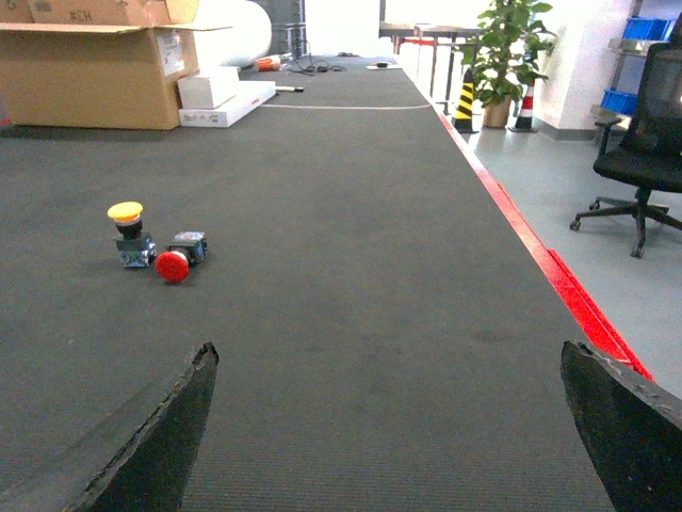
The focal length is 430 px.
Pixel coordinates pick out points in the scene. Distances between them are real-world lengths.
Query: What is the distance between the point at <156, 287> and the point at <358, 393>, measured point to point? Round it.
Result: 28 cm
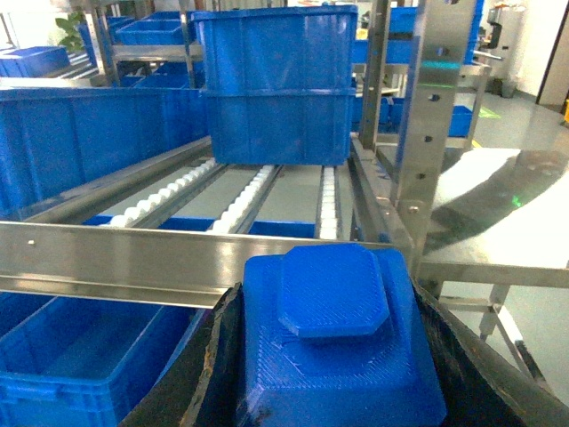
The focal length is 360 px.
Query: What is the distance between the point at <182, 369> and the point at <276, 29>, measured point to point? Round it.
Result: 80 cm
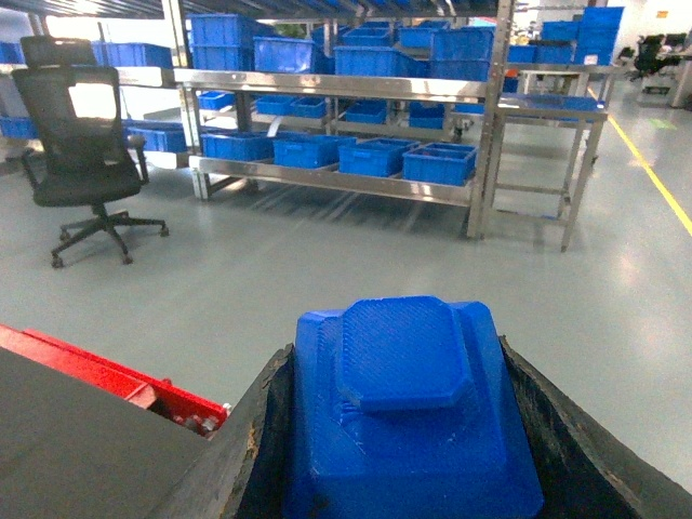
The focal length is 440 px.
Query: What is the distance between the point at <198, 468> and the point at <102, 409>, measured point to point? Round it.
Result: 46 cm
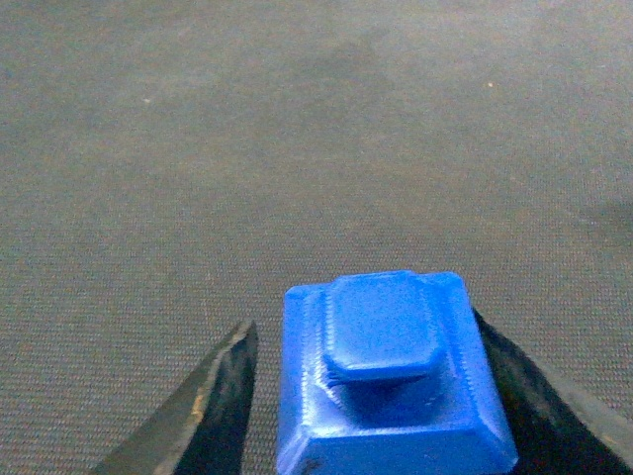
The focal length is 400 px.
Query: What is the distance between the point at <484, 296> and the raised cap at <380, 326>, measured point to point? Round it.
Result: 12 cm
